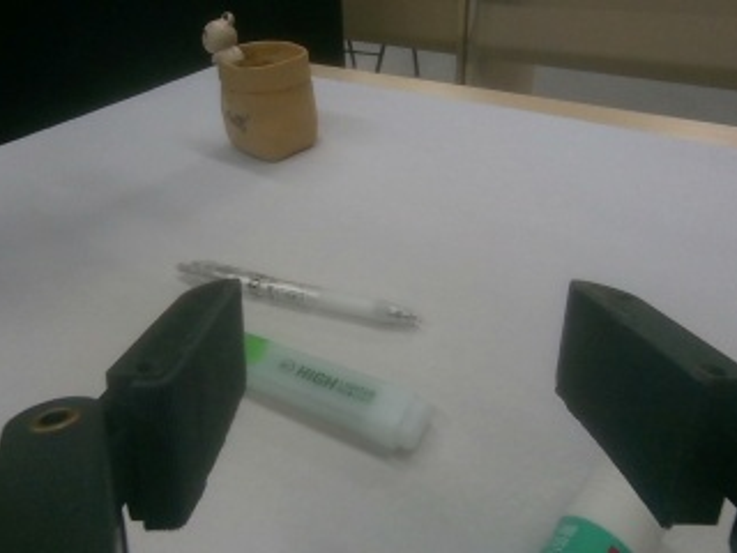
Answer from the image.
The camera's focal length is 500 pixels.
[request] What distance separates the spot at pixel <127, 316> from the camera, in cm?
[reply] 27.1
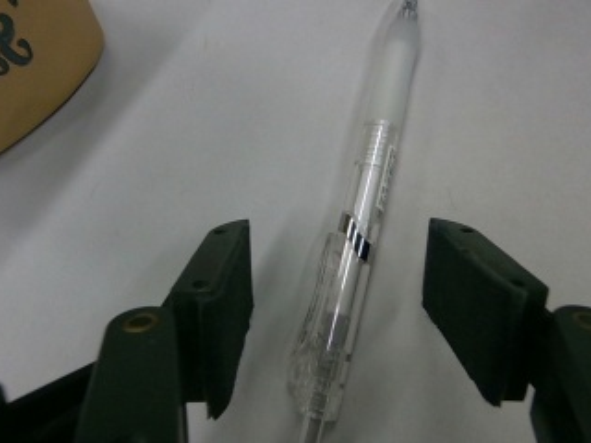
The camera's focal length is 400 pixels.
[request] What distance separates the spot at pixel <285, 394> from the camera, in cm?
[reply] 11.2
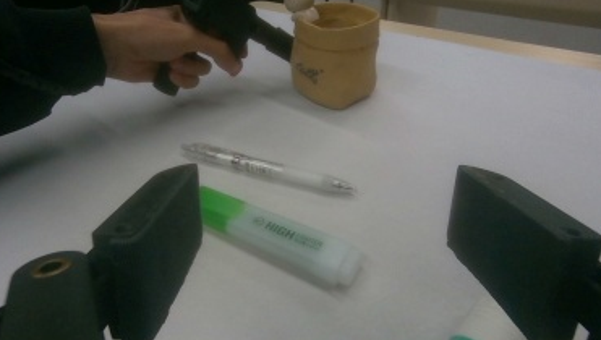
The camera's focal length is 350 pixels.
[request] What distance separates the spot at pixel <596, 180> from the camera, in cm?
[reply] 24.1
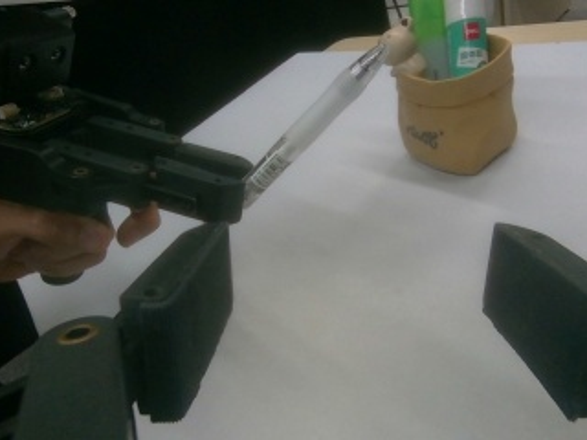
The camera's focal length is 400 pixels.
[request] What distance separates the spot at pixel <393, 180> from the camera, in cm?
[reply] 31.1
